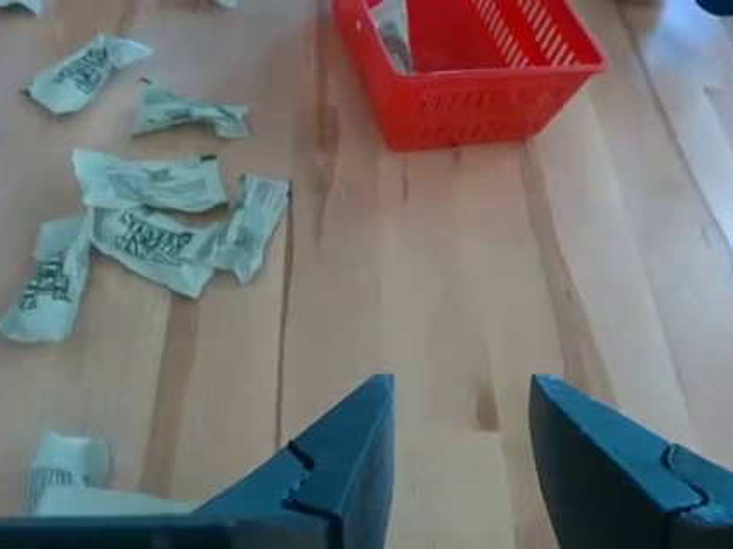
(1) Which way is the red basket at pixel [506, 52] from the gripper, left or right?
Solution: right
(2) The red basket at pixel [506, 52]: how far in front of the fingers, along the direction the hand points? Measure in meters.
Solution: ~0.264 m
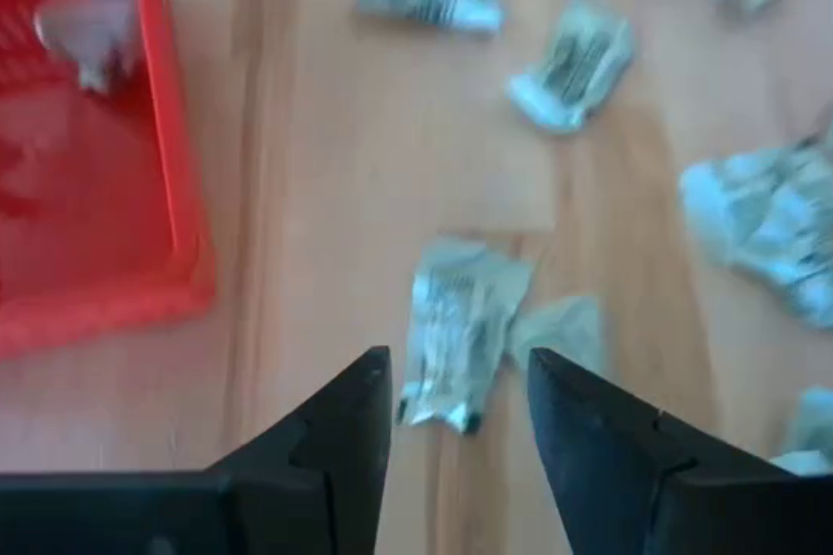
(3) Which way is the red latticed basket at pixel [67, 255] from the gripper, left or right?
Solution: left
(4) The red latticed basket at pixel [67, 255]: how far in front of the fingers, along the direction the hand points? Measure in meters.
Solution: ~0.044 m
